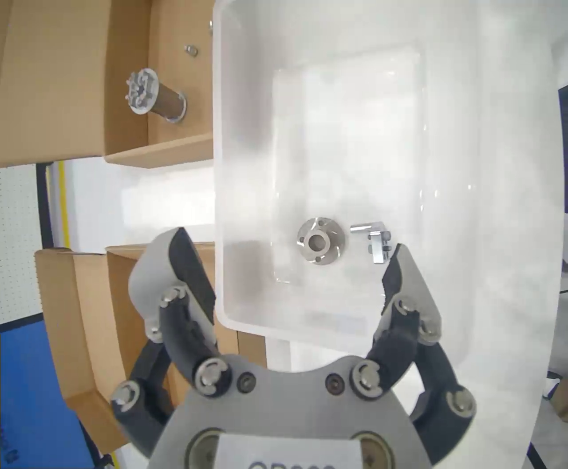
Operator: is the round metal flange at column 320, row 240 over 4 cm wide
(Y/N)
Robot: Y.
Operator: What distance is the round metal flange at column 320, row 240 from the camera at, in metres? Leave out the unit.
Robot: 0.233
